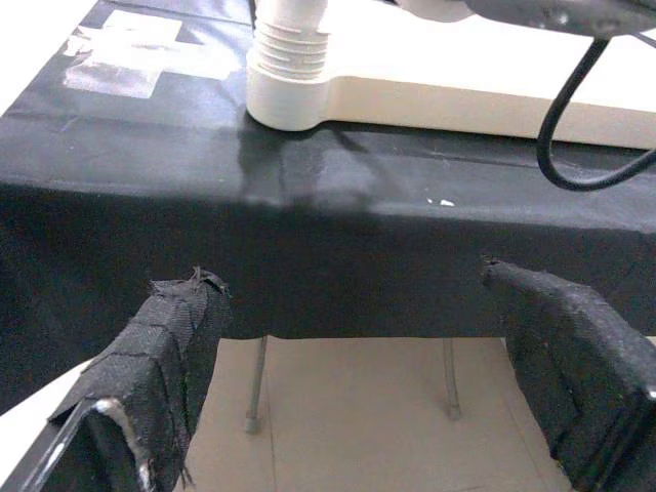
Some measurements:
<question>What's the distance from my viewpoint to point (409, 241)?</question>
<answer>25.0 centimetres</answer>
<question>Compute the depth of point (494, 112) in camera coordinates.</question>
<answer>31.1 centimetres</answer>
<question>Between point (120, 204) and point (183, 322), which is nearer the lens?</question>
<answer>point (183, 322)</answer>
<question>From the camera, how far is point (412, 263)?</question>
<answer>26.0 centimetres</answer>
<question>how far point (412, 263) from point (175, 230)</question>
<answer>14.0 centimetres</answer>
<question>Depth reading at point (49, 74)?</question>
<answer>28.2 centimetres</answer>
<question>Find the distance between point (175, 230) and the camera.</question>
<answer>22.9 centimetres</answer>
